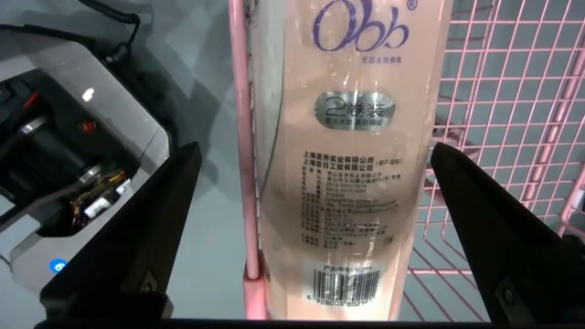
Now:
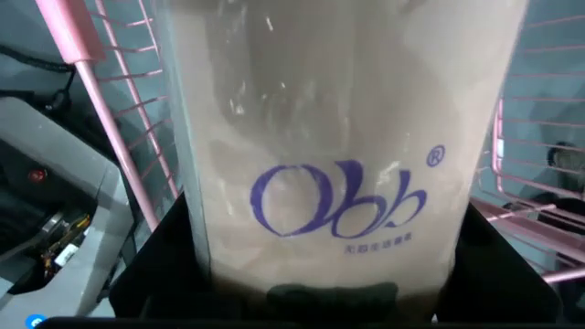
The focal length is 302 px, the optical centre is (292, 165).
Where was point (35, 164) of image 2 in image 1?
[85, 115]
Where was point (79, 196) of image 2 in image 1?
[123, 154]
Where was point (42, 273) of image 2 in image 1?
[70, 220]
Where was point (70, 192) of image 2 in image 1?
[115, 149]
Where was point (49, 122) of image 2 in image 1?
[108, 75]
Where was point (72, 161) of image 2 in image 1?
[123, 119]
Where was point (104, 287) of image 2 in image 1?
hidden
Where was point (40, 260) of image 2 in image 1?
[69, 206]
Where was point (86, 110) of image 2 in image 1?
[140, 67]
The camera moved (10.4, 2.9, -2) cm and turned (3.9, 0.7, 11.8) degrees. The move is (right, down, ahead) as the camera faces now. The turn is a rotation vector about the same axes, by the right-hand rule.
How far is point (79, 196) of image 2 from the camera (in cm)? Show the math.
In image 1: (123, 154)
Lens distortion: small
With the camera's turn undone = (123, 154) rotated by (-3.9, -0.7, -11.8) degrees = (121, 210)
Parallax in x = 121 − 79 = 42 px
Pixels from centre = 121 − 292 = -171 px
Depth = (focal length × move right − pixels from centre × move ahead) / parallax = (302 × 10.4 − (-171) × (-2)) / 42 = (3140.8 − 342) / 42 = 2798.8 / 42 = 66.6 cm
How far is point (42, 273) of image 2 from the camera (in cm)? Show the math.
In image 1: (70, 220)
Lens distortion: small
With the camera's turn undone = (70, 220) rotated by (-3.9, -0.7, -11.8) degrees = (78, 288)
Parallax in x = 78 − 42 = 36 px
Pixels from centre = 78 − 292 = -214 px
Depth = (focal length × move right − pixels from centre × move ahead) / parallax = (302 × 10.4 − (-214) × (-2)) / 36 = (3140.8 − 428) / 36 = 2712.8 / 36 = 75.4 cm
